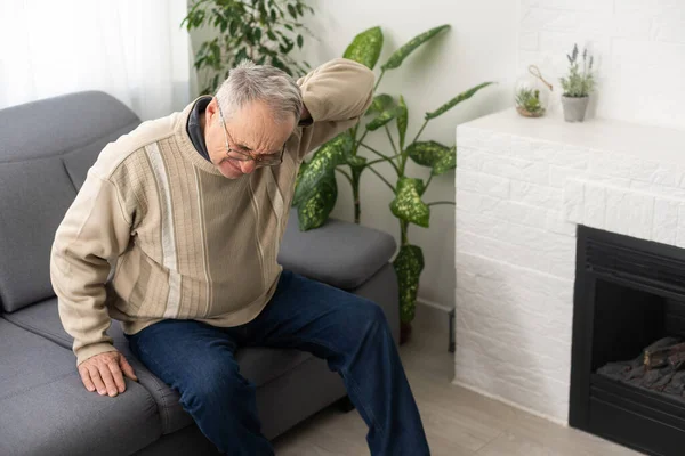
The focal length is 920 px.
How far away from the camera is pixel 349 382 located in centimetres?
213

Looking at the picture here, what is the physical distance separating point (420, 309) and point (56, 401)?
1490mm

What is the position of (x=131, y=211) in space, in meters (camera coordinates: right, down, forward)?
(-0.45, -0.04, 1.95)

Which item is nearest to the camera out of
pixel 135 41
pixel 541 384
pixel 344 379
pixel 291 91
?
pixel 291 91

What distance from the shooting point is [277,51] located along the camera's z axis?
321 centimetres

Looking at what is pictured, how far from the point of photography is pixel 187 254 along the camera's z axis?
6.67 feet

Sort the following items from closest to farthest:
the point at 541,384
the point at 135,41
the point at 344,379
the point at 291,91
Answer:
the point at 291,91, the point at 344,379, the point at 541,384, the point at 135,41

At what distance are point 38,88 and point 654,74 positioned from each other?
70.2 inches

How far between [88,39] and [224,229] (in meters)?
1.14

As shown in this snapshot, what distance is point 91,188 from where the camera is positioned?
192 cm

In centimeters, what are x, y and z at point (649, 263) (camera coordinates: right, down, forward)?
(74, 9, 220)

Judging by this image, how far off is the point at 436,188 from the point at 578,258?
2.30ft

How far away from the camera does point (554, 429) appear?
2523 mm

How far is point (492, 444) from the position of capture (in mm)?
2447

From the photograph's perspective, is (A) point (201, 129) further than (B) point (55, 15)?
No

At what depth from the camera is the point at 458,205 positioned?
8.48 ft

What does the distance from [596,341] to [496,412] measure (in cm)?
38

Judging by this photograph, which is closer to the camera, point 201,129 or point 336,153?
point 201,129

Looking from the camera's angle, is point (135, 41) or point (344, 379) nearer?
point (344, 379)

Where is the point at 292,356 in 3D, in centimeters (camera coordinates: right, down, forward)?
(-12, 32, 227)

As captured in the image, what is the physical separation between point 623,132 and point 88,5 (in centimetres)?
164

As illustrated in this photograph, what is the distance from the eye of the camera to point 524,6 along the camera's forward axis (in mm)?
2520

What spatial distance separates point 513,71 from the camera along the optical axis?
8.67 ft
